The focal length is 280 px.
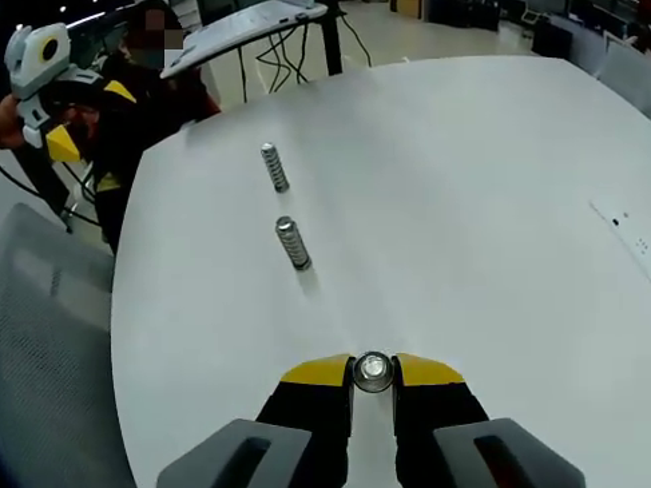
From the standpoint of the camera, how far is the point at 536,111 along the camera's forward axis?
0.34 meters

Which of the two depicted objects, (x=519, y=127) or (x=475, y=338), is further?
(x=519, y=127)

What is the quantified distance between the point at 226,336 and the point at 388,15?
5.60 m

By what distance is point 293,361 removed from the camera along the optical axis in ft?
0.65

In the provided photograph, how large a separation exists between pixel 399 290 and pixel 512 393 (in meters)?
0.12

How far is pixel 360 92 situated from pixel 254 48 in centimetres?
388.8

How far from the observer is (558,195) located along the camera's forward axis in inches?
9.38

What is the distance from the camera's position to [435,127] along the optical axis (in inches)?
13.08

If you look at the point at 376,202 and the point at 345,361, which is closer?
the point at 345,361

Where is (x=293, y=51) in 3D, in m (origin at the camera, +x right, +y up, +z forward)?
(-0.441, 2.146, 2.645)

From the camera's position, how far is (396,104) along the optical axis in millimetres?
379

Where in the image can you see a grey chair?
(47,361)

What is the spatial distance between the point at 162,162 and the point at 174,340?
0.31 metres

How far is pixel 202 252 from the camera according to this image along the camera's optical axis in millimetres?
274

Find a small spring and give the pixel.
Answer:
(370, 371)

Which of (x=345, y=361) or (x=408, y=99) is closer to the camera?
(x=345, y=361)

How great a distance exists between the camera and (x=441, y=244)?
23.3 cm

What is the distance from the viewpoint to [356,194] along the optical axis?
28.2cm

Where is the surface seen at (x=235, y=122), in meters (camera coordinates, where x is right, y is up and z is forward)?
(-0.154, 0.197, 0.421)
